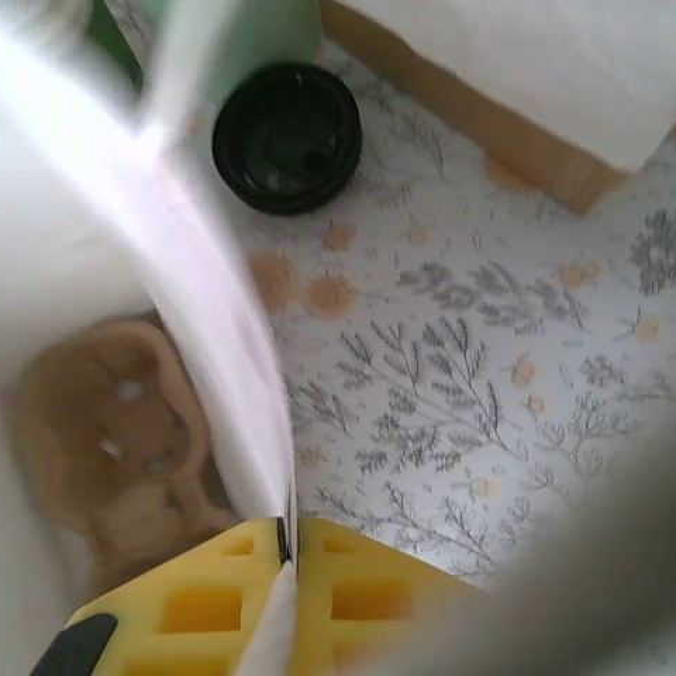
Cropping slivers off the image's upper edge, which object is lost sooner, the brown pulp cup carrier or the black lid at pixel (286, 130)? the black lid
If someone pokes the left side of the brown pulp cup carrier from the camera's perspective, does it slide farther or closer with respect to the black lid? closer
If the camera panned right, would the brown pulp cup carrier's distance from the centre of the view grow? yes
